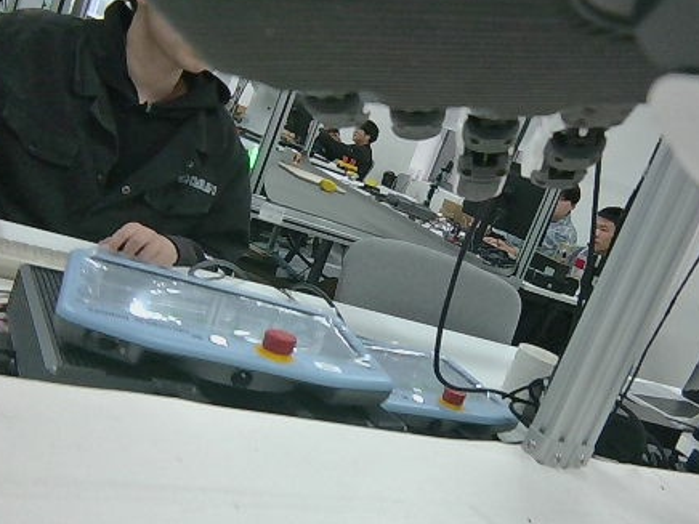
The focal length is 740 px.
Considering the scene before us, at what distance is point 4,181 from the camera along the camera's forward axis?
117.9cm

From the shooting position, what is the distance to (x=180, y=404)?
53.6 centimetres

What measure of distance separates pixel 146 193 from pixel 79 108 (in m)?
0.167

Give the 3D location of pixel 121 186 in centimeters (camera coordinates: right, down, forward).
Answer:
(-37.4, -12.4, 126.6)

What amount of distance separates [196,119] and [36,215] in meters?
0.311

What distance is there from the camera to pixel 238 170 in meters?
1.415

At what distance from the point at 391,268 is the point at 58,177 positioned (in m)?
0.632

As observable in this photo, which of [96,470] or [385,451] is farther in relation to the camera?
[385,451]

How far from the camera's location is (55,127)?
47.16 inches

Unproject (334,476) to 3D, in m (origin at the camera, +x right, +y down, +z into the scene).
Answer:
(-0.010, 0.149, 0.512)

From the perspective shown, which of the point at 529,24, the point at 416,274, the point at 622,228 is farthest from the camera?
the point at 416,274

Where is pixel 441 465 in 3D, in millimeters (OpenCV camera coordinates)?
(75, 166, 596)

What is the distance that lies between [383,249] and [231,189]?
319mm

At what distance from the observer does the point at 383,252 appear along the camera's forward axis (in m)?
1.494

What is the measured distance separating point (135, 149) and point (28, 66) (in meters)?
0.197

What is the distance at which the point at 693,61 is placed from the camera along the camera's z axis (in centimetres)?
8.0

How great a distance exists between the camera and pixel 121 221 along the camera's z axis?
1268 mm

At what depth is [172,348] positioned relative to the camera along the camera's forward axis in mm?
601

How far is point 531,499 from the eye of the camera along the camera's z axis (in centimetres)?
59.5

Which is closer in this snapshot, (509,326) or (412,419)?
(412,419)

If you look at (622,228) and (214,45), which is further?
(622,228)

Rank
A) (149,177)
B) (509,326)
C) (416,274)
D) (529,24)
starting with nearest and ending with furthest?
(529,24), (149,177), (416,274), (509,326)

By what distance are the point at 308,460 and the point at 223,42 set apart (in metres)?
0.457
